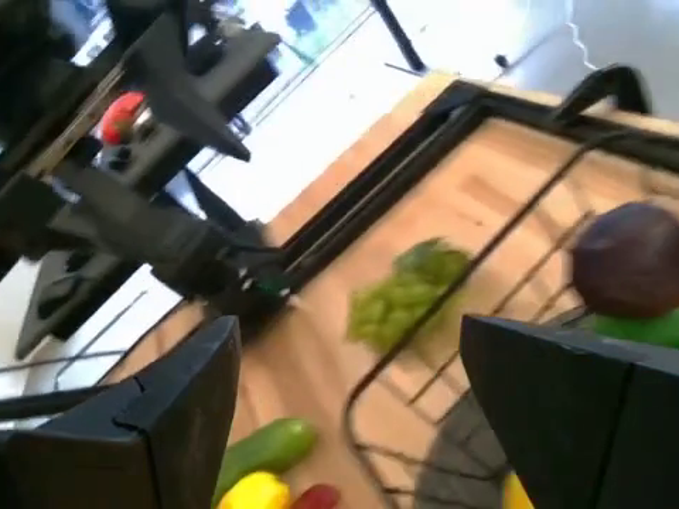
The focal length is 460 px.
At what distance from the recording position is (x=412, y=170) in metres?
0.536

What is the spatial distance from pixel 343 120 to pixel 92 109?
92.24 inches

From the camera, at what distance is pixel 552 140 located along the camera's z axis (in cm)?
45.2

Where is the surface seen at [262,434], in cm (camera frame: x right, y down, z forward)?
(-6.8, 15.9, 39.8)

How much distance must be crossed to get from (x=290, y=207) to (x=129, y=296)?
1.263 feet

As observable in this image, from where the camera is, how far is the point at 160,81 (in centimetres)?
25.9

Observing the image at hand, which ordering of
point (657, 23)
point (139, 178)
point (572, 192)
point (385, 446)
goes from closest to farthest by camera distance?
point (385, 446), point (572, 192), point (139, 178), point (657, 23)

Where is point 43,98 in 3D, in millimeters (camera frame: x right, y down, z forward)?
(-145, -77, 215)

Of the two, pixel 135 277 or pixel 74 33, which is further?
pixel 135 277

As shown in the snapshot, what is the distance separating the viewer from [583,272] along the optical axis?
0.245m

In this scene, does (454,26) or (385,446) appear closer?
(385,446)

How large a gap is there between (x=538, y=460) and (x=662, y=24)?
2041mm

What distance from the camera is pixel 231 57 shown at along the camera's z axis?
85.5 centimetres

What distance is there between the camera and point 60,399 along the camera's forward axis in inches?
19.52

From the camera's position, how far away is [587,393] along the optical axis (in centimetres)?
6.7

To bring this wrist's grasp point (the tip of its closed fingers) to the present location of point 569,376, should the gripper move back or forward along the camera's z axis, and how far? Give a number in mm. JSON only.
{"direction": "back", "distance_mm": 38}

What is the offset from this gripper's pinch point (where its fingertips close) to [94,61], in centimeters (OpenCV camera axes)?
(-13.1, -11.9, 11.8)

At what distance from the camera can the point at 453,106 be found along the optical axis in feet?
1.798

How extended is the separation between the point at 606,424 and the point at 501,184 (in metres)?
0.421

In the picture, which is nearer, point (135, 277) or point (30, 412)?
point (30, 412)

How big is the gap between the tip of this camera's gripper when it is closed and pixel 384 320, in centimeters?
28.7

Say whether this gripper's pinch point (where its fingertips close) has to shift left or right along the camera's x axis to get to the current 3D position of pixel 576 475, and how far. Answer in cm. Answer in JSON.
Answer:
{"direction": "right", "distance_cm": 3.2}

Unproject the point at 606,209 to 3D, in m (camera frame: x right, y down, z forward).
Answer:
(0.211, -0.035, 0.375)

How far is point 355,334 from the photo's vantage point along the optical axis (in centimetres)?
40.9

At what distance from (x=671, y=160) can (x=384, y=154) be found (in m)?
0.294

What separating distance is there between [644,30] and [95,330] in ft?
6.421

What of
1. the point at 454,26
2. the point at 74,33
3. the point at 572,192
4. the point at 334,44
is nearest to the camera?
the point at 74,33
